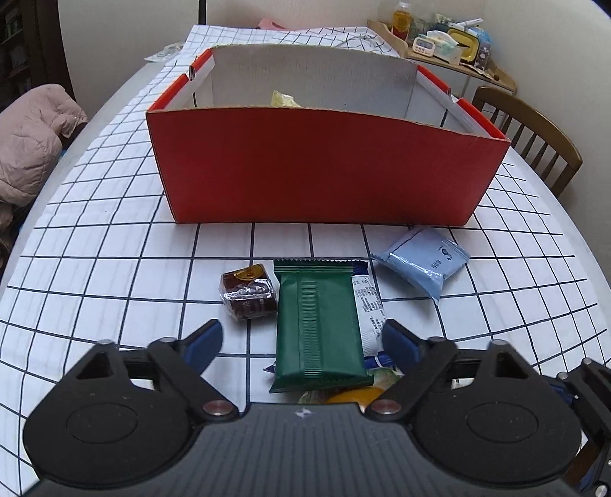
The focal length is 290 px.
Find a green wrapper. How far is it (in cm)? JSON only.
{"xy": [319, 325], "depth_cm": 15.7}
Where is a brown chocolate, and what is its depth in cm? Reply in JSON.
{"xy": [248, 293], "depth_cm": 17.0}
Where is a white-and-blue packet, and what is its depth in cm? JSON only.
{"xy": [369, 310], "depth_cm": 17.8}
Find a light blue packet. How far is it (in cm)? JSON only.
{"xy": [422, 260], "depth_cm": 20.1}
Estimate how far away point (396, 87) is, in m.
0.327
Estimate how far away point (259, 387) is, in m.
0.159
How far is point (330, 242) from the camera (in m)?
0.233
